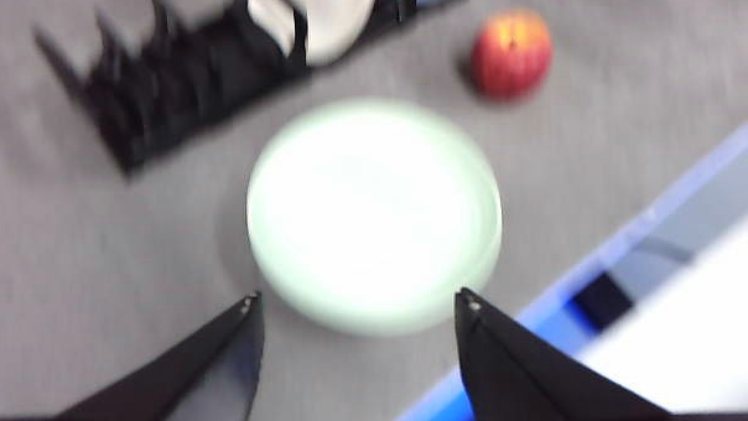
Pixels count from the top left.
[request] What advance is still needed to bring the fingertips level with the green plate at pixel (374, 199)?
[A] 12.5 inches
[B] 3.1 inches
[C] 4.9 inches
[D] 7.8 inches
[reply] [A] 12.5 inches
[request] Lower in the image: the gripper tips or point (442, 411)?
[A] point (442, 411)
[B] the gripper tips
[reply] [A] point (442, 411)
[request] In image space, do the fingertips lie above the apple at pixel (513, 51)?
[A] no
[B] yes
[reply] [A] no
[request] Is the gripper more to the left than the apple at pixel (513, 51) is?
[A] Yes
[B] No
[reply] [A] Yes
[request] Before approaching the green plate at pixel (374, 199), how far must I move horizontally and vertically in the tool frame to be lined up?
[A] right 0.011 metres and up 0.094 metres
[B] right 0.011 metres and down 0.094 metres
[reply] [B] right 0.011 metres and down 0.094 metres
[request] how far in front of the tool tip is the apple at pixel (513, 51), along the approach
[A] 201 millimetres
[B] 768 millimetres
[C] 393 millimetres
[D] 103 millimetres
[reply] [C] 393 millimetres
